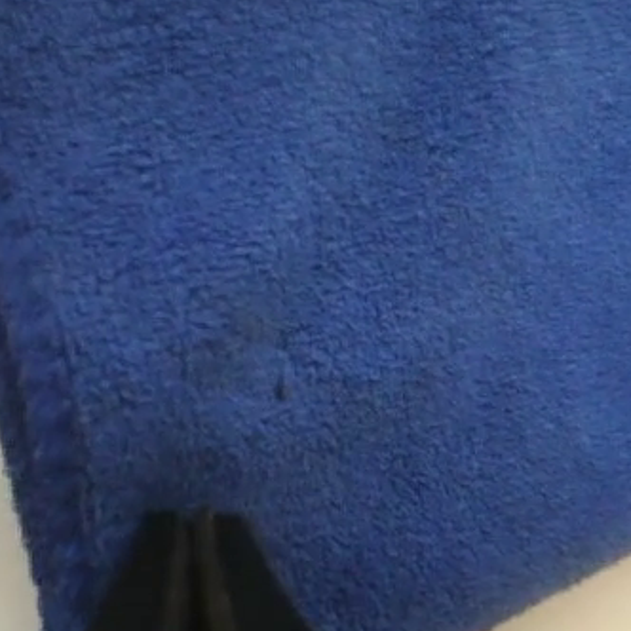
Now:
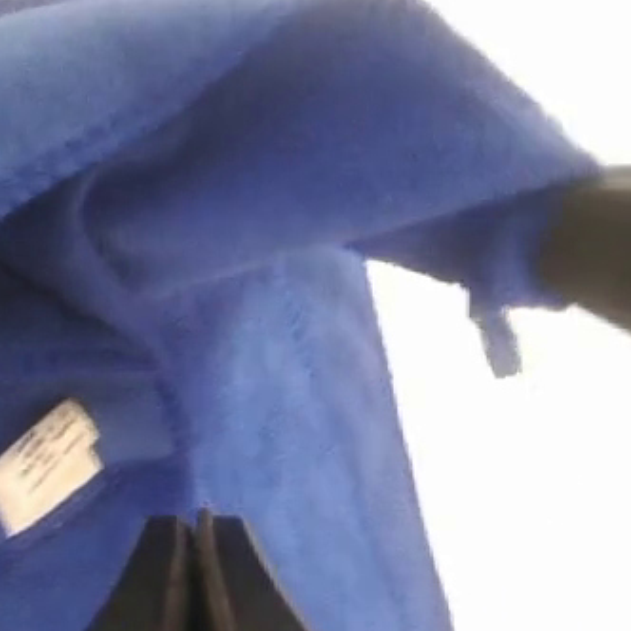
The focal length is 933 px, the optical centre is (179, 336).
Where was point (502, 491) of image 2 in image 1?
out of view
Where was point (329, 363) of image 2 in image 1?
out of view
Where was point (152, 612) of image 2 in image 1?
on the gripper
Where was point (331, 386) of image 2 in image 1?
out of view
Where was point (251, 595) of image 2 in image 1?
on the gripper
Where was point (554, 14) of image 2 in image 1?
out of view
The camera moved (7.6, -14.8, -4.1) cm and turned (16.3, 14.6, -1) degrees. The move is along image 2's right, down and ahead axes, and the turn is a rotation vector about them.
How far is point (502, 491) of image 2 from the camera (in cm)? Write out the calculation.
Same point in image 1: out of view, so can't triangulate
Estimated depth ≈ 34.5 cm
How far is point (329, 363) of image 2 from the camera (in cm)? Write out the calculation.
Same point in image 1: out of view, so can't triangulate
Estimated depth ≈ 26.9 cm
